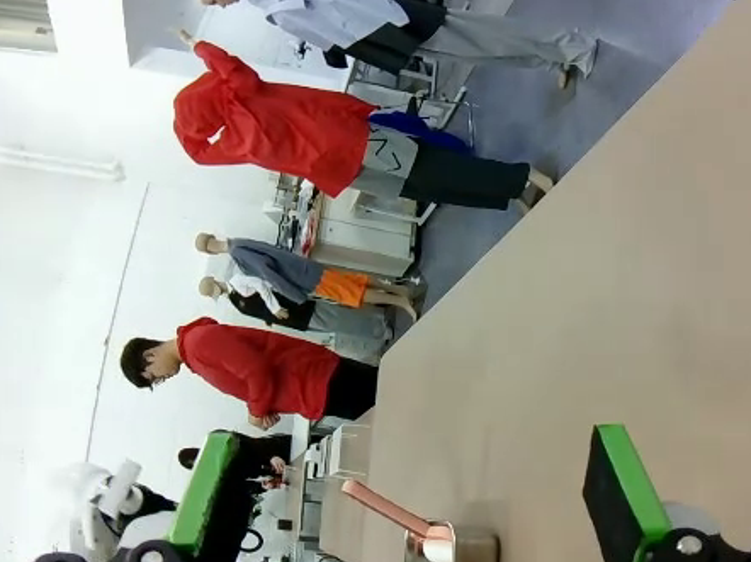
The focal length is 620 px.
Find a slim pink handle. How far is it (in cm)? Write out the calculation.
Location: (384, 508)
Opposite edges: (343, 483), (429, 532)
Apparent span = √((429 − 343)² + (532 − 483)²) = 99 px
True span ≈ 11.1 cm
Distance from the camera = focal length × true span ÷ apparent span = 620 × 11.1 ÷ 99 = 69.5 cm
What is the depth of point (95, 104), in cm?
408.7
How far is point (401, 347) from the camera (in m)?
1.170
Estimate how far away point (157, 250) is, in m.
4.962
